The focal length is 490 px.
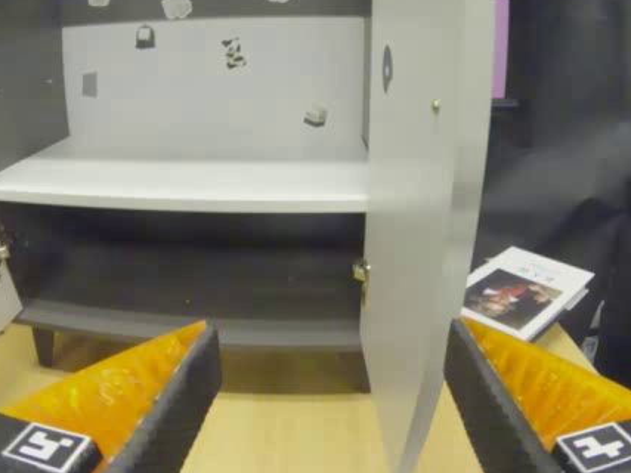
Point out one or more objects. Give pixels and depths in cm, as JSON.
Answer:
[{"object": "shelves", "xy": [183, 182], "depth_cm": 49.4}, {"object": "booklet", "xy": [528, 291], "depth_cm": 67.4}]

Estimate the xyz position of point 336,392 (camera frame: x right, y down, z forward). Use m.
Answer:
(0.026, 0.240, 0.605)

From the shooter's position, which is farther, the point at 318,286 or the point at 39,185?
the point at 318,286

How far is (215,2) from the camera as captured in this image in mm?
573

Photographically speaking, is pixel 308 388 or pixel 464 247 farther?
pixel 308 388

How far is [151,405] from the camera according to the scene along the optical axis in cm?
10.9

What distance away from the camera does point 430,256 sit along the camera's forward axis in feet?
0.824

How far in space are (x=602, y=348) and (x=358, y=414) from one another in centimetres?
86.5

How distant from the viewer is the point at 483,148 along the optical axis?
0.200 metres

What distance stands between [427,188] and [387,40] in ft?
0.545

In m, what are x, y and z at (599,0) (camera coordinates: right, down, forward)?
(0.637, -0.555, 0.781)

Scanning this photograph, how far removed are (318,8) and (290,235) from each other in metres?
0.402

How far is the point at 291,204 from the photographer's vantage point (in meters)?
0.459

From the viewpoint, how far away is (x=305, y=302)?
64.7 cm

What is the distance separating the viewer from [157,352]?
0.135 meters

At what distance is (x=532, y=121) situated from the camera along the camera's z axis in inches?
36.84

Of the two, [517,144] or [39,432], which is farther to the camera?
[517,144]

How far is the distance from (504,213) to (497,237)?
71 mm
